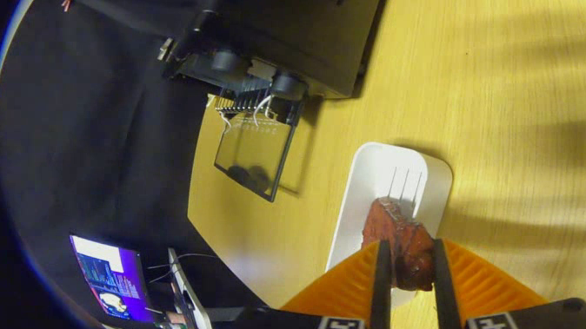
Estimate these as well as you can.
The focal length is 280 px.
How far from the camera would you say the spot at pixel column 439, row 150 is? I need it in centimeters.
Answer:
21.4 cm
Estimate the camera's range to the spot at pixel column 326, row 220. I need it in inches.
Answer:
12.6 in
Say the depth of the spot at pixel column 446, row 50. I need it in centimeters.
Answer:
21.6 cm
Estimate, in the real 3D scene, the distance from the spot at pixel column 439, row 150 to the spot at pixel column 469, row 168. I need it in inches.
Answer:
1.3 in
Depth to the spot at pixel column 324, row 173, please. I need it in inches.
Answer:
13.2 in
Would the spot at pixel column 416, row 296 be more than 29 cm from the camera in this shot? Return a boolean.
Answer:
false
